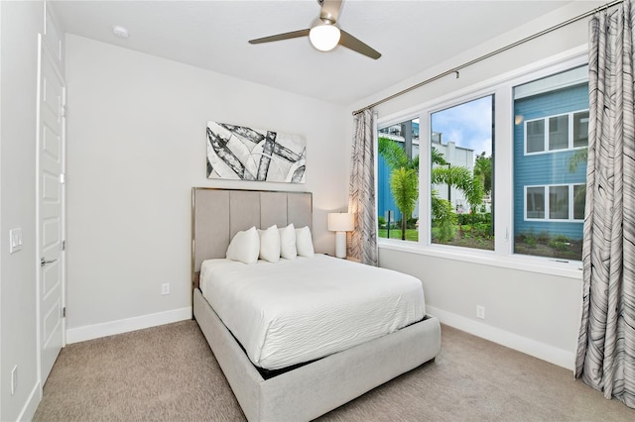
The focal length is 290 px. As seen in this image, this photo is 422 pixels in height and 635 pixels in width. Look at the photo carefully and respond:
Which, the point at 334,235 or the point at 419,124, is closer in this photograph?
the point at 419,124

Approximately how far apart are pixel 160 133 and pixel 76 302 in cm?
182

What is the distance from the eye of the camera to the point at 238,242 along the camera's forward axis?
3096mm

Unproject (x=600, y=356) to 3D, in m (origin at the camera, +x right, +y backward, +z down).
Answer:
(1.94, -1.95, 0.99)

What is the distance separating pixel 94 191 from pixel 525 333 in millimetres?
4142

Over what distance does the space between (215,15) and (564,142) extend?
3.13m

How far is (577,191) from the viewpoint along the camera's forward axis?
2.34 m

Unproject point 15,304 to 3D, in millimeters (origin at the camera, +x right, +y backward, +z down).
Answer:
(-1587, -1499, 492)

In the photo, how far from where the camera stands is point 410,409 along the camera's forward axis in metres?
1.76

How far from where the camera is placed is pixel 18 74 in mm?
1553

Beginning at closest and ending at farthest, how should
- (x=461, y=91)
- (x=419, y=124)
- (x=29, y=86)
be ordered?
1. (x=29, y=86)
2. (x=461, y=91)
3. (x=419, y=124)

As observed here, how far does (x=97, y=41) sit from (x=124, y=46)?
0.71 feet

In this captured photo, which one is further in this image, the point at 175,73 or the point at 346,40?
the point at 175,73

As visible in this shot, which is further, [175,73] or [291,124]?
[291,124]

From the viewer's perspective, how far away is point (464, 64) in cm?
291

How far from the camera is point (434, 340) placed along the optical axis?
2203 millimetres

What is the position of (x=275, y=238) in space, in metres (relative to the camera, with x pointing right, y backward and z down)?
(-0.46, -3.11, 0.30)

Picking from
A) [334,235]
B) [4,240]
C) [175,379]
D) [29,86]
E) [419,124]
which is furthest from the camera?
[334,235]

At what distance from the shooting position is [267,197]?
3650mm

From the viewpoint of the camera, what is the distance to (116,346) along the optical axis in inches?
101

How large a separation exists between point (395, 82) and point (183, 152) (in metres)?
2.74

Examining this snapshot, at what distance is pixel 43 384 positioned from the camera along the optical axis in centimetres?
195

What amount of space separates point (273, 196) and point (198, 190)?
0.91m
